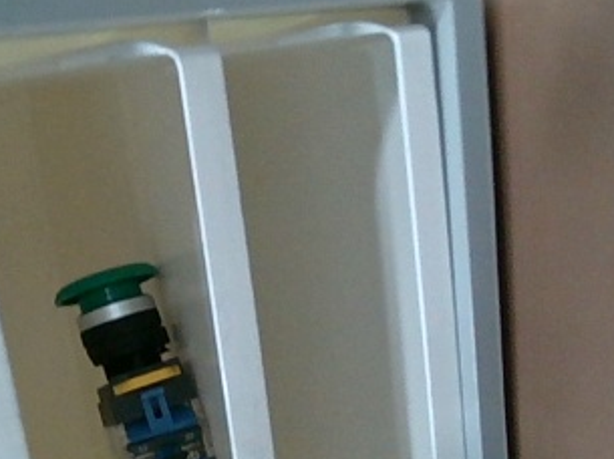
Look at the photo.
### How far is pixel (208,15) from where the picture was taken?
(A) 19.4 cm
(B) 13.6 cm
A

### How far is pixel (534,286) from where the picture was taken?
(A) 23.9 cm
(B) 47.2 cm
A

### How far is pixel (459,35) from where the picture was taken?
(A) 89.9 cm
(B) 23.0 cm
(C) 11.6 cm
(D) 45.4 cm
B

### How far is pixel (494,186) from where the picture was taken?
(A) 48.7 cm
(B) 25.0 cm
(C) 95.0 cm
(D) 185.3 cm
B

### How far is pixel (355,19) from where the picture was taken?
(A) 3.3 cm
(B) 22.5 cm
(C) 11.9 cm
(D) 6.3 cm
B

### How far is pixel (264,445) from where the picture was taken?
(A) 22.3 cm
(B) 15.1 cm
A

